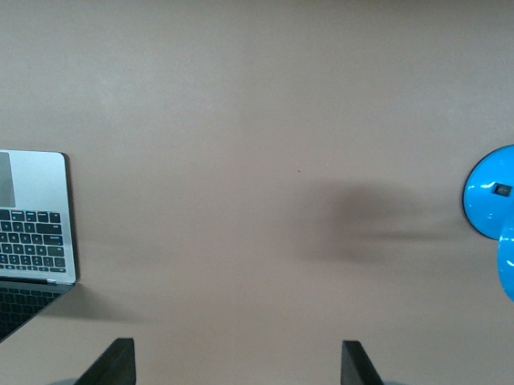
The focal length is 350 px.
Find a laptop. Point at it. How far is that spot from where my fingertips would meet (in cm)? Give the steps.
Where the fingertips would meet: at (241, 348), depth ≈ 16.4 cm
Laptop: at (22, 225), depth ≈ 55.2 cm
Forward = object depth - fingertip depth = 55.2 - 16.4 = 38.8 cm
Right of the fingertips ≈ -37.2 cm
Down from the fingertips ≈ -5.1 cm
Distance = √(forward² + right² + down²) = √(38.8² + (-37.2)² + (-5.1)²) = 54.0 cm
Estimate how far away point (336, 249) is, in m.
0.543
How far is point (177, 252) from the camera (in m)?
0.557
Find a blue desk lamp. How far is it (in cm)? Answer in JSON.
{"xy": [508, 193], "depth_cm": 48.8}
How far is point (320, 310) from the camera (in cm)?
56.9
